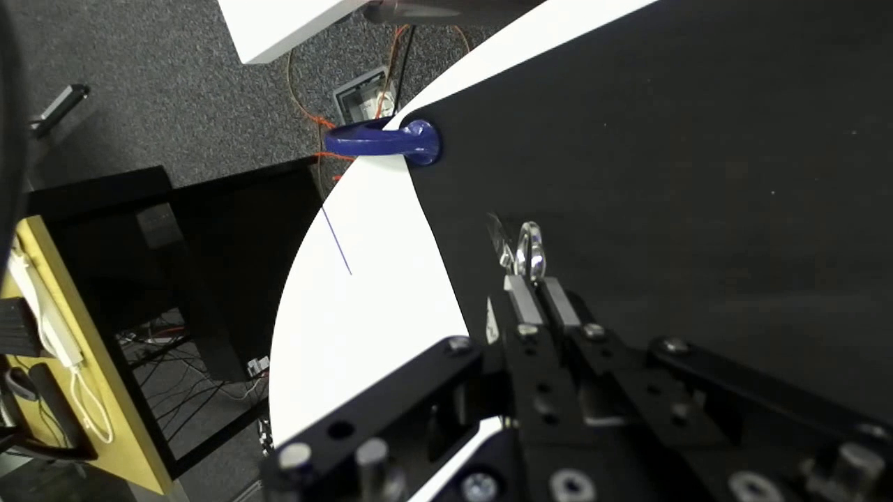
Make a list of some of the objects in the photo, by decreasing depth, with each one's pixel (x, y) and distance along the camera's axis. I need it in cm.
- gray electrical box: [356, 100]; 129.7 cm
- white power strip: [255, 366]; 123.2 cm
- yellow board: [132, 456]; 100.5 cm
- white power strip: [57, 337]; 91.9 cm
- blue clamp: [418, 141]; 32.0 cm
- black mat: [717, 176]; 24.1 cm

